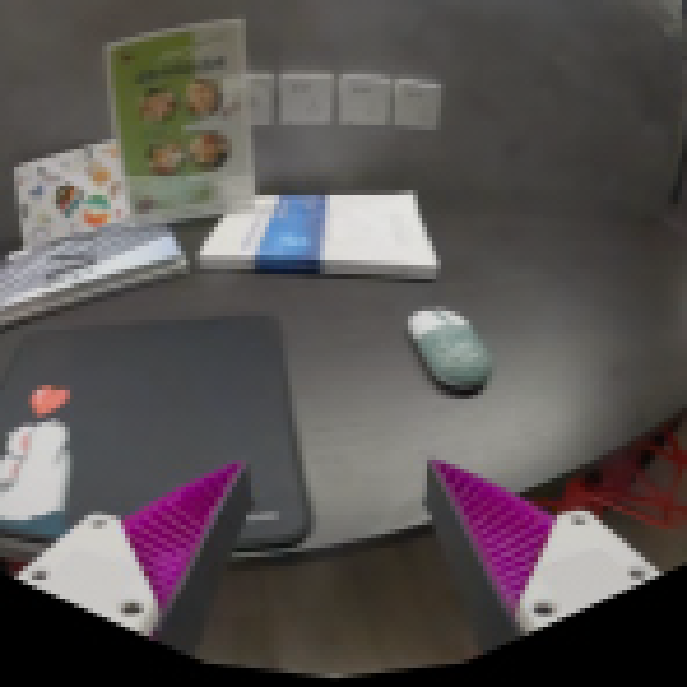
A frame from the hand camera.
1. So how far away from us is the dark mouse mat @ [132, 424] in this picture (mm)? Tell me briefly.
That's 291 mm.
2. Guess how far the dark round table @ [327, 420] is from the lens. Use mm. Tell me briefly.
Close to 318 mm.
3. I'd like the distance from the camera to the pale grey-green mouse @ [447, 350]. Use mm. Tell me briefly.
346 mm or so.
4. What is the depth value of the spot at pixel [387, 480] (mm)? Tell me briefly.
Maybe 274 mm.
5. Tell me which of the spot at pixel [2, 299] and the green poster @ [178, 109] is more distant from the lens. Tell me briefly.
The green poster @ [178, 109], by depth.
6. the spot at pixel [30, 146] further than 300 mm from cam
(yes/no)
yes
7. Can you measure the dark round table @ [327, 420] to the dark mouse mat @ [132, 424] (mm)? Tell me briefly.
Around 158 mm.
8. How far is the green poster @ [178, 109] away from the pale grey-green mouse @ [447, 350] (mm)? Tell me briefly.
The distance is about 481 mm.
